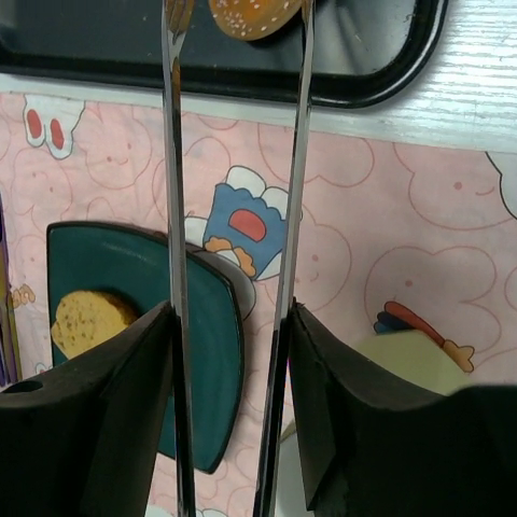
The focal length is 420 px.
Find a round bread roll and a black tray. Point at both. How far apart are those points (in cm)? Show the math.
Round bread roll: at (248, 21), depth ≈ 21.0 cm
Black tray: at (373, 45), depth ≈ 21.1 cm
Gap in the image plane ≈ 6.4 cm
Depth gap = 21.1 - 21.0 = 0.1 cm
Total distance = sqrt(gap in the image plane^2 + depth gap^2) = sqrt(6.4^2 + 0.1^2) = 6.4 cm
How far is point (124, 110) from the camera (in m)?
0.289
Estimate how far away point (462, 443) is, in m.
0.036
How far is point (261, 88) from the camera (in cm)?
22.4
